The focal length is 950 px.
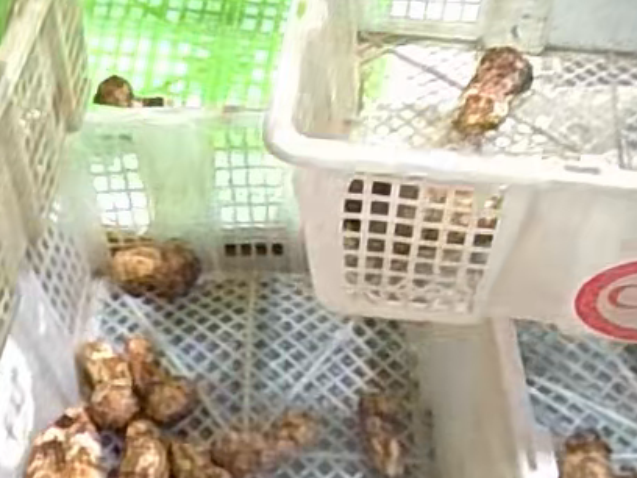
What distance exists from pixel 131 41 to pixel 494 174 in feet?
1.89

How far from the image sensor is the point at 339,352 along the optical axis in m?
0.79

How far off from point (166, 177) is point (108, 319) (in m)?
0.13

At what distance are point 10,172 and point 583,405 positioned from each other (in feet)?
1.52

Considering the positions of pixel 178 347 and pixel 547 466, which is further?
pixel 178 347

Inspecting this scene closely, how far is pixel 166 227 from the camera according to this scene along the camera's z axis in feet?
2.80

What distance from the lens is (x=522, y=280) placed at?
0.56 meters

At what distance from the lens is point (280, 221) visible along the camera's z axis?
85.5cm

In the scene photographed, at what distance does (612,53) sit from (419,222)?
1.120ft

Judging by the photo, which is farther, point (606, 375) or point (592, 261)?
point (606, 375)

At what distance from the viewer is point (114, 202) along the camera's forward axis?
0.83 meters

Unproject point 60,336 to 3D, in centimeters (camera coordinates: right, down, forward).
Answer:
(-20.8, 7.9, 76.3)

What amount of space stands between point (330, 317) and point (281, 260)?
8.0 centimetres

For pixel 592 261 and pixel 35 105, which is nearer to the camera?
pixel 592 261

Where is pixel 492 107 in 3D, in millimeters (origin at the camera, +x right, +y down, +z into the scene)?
(126, -95, 696)

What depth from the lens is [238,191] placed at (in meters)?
0.83

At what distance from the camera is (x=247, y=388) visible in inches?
30.30

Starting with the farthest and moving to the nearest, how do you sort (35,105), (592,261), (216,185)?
(216,185) → (35,105) → (592,261)

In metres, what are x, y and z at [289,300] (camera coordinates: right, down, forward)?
(-0.025, 0.054, 0.832)

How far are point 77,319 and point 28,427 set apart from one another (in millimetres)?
153

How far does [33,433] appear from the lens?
0.69 metres

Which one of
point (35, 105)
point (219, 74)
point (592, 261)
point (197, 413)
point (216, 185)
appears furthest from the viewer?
point (219, 74)

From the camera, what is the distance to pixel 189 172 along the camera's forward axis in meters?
0.82
